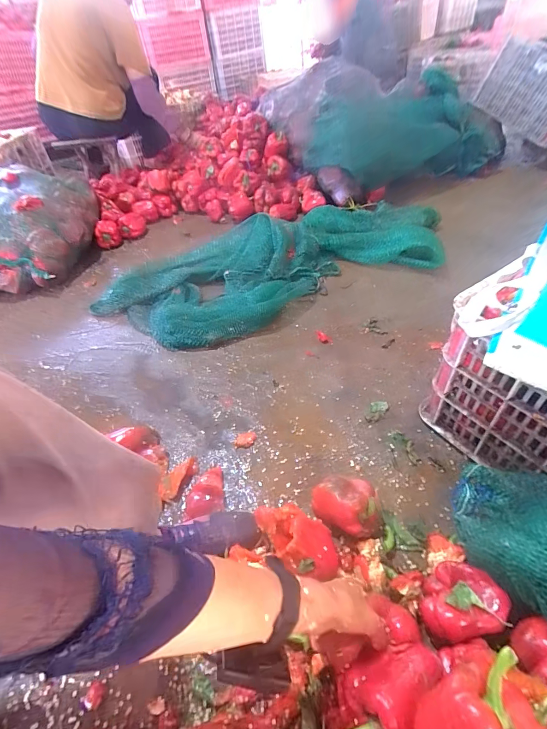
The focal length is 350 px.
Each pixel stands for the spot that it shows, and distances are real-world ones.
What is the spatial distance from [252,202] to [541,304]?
3.943 feet

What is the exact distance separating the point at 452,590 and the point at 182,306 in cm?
77.7

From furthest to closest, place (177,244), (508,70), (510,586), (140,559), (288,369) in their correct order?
1. (508,70)
2. (177,244)
3. (288,369)
4. (510,586)
5. (140,559)

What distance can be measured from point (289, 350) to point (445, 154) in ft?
4.03

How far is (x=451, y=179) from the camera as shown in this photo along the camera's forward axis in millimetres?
1582

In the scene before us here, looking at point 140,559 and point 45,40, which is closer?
point 140,559

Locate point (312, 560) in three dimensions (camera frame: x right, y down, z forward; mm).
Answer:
(53, 264, 475)

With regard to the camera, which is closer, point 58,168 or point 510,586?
point 510,586

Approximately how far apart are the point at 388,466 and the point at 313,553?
24.0 centimetres

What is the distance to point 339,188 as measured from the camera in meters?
1.37

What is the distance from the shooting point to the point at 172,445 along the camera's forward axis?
712mm

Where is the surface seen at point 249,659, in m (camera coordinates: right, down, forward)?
(-0.021, 0.266, 0.318)

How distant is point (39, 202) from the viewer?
3.880ft

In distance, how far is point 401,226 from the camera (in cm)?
117.8

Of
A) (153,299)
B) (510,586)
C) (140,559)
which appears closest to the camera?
(140,559)

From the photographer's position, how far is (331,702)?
0.41 metres

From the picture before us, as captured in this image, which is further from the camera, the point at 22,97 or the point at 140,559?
the point at 22,97

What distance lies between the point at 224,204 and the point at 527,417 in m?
1.29

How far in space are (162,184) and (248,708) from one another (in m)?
1.62

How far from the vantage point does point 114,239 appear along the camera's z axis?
130.4cm

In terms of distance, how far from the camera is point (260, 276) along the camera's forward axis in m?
1.05

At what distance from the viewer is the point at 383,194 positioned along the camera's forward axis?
4.701ft

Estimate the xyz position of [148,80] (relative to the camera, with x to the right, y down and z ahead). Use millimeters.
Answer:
(-482, -1094, 1358)
